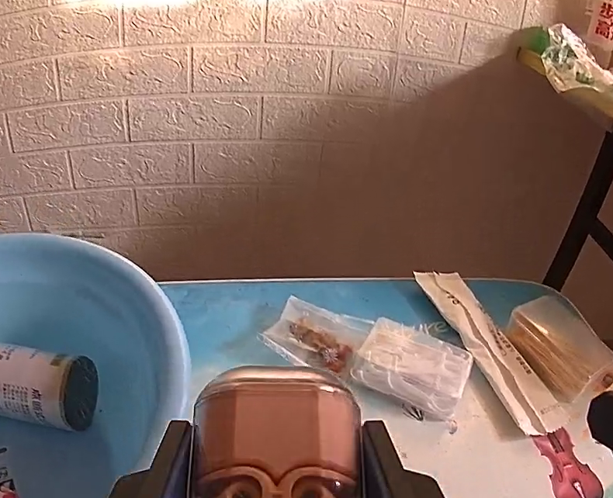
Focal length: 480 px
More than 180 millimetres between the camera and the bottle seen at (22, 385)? Yep
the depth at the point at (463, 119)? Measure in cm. 73.8
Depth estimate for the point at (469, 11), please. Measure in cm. 63.4
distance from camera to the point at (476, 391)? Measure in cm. 32.9
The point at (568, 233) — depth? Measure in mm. 772
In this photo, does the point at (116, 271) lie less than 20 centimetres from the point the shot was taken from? Nope
